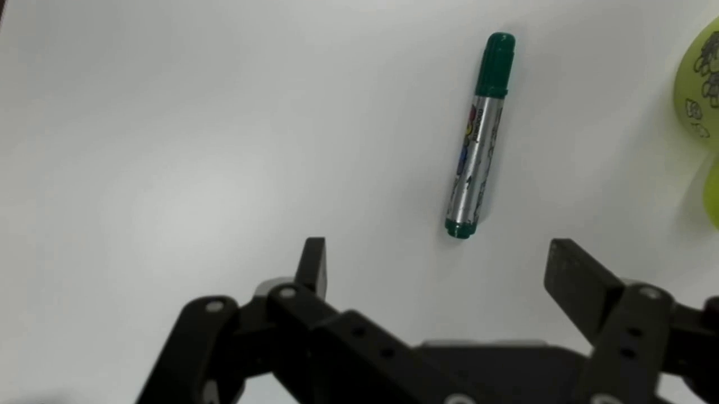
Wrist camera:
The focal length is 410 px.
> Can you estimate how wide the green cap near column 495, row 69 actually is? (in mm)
16
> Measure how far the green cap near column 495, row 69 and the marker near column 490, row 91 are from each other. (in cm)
1.2
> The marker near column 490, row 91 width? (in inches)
0.7
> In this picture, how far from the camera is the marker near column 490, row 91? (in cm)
23.0
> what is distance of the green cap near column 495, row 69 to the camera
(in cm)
22.7
